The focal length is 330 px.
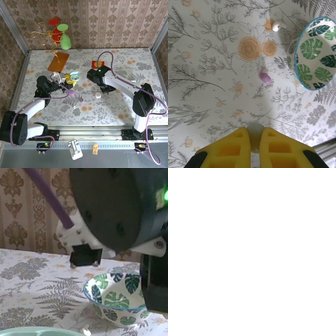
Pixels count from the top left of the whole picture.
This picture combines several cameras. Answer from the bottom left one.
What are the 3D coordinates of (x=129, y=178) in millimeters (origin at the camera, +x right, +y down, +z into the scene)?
(17, -28, 138)

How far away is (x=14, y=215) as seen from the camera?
874 mm

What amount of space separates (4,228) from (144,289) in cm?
68.3

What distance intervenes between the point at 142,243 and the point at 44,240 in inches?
28.87

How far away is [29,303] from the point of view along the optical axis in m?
0.595

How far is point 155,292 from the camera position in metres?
0.236

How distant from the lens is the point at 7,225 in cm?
88.9

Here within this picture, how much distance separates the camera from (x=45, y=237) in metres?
0.871

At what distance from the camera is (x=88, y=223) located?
0.587 feet

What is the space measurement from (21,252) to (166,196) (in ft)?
2.319

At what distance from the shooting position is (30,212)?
0.859 m

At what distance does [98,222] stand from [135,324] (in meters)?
0.384

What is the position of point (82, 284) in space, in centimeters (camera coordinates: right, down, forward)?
(-0.4, 6.4, 66.6)

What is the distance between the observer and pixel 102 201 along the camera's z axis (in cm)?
16.0

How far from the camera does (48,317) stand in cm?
55.3

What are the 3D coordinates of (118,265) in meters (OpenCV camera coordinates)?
(0.074, 0.030, 0.755)
